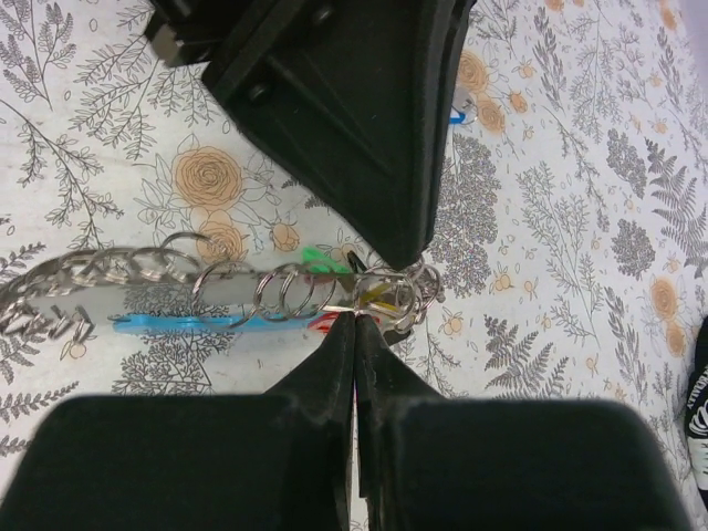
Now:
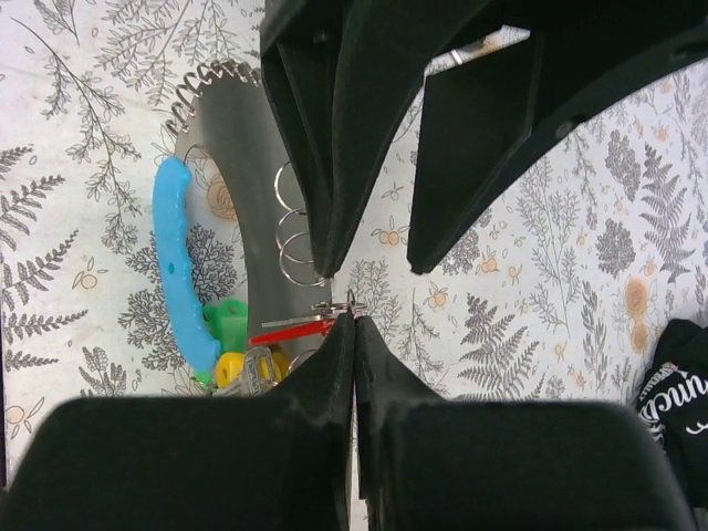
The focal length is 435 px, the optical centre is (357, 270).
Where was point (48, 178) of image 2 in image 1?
[27, 247]
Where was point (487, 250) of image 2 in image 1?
[498, 267]
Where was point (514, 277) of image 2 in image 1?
[531, 291]
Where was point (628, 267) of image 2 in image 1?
[650, 266]
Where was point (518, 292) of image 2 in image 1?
[537, 307]
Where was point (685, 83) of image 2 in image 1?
[674, 74]
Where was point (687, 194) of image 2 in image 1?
[698, 183]
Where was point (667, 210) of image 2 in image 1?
[680, 203]
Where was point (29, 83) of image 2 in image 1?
[2, 153]
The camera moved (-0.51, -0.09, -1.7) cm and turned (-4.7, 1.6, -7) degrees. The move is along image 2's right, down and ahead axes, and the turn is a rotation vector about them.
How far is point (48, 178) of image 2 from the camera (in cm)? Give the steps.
In image 1: (27, 247)
Lens distortion: small
Corrected for the turn = (27, 247) rotated by (4.7, -1.6, 7) degrees = (11, 168)
Shift in x = 11 − 48 = -37 px
Pixels from centre = 11 − 357 = -346 px
Depth = (focal length × move right − pixels from centre × move ahead) / shift = (435 × (-0.51) − (-346) × (-1.7)) / (-37) = (-221.85 − 588.2) / (-37) = -810.05 / (-37) = 21.9 cm
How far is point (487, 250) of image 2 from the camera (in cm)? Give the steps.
In image 1: (498, 267)
Lens distortion: small
Corrected for the turn = (498, 267) rotated by (4.7, -1.6, 7) degrees = (487, 248)
Shift in y = 248 − 250 = -2 px, too small to triangulate
Depth ≈ 35.5 cm
